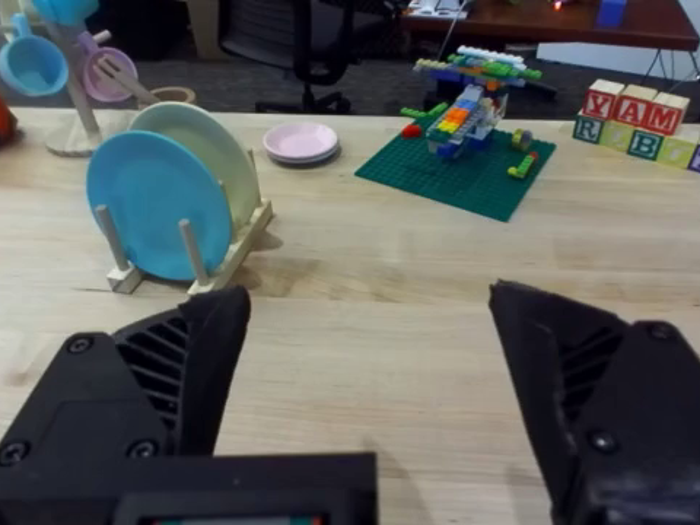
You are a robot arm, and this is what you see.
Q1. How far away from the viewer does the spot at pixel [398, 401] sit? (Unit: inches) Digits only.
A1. 13.2

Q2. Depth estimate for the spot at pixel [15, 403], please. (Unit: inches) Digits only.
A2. 13.5

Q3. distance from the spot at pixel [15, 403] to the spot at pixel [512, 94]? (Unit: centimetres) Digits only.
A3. 280.4

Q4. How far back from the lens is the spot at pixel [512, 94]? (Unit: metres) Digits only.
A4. 2.751

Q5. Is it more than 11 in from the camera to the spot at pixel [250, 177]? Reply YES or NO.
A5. YES

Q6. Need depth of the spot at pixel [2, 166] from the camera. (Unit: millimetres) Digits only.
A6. 568

